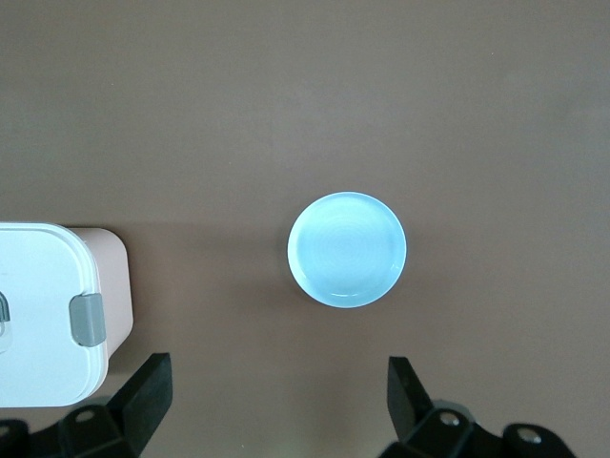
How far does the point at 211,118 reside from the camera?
56.1 centimetres

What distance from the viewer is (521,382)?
624 millimetres

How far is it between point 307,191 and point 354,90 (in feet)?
0.548

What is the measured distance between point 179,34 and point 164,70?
0.056 metres

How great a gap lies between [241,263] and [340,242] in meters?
0.163

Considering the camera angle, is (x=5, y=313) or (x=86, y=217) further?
(x=86, y=217)

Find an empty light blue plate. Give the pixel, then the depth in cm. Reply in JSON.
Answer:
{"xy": [349, 251], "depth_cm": 59.1}

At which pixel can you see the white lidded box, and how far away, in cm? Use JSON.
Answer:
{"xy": [38, 304], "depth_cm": 44.7}

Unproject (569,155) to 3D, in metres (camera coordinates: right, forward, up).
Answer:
(0.405, 0.564, 0.116)

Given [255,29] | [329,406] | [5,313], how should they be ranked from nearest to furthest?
[5,313]
[255,29]
[329,406]

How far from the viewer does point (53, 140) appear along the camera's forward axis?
0.569m

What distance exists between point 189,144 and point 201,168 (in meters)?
0.041

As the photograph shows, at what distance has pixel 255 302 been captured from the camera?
0.607 m

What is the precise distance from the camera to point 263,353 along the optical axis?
2.037ft

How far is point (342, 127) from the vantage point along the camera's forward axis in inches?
22.11

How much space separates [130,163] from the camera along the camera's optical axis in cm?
57.3

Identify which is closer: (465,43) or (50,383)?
(50,383)

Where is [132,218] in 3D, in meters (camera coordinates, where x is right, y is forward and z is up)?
(-0.278, 0.586, 0.020)

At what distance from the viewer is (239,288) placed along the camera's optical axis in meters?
0.604
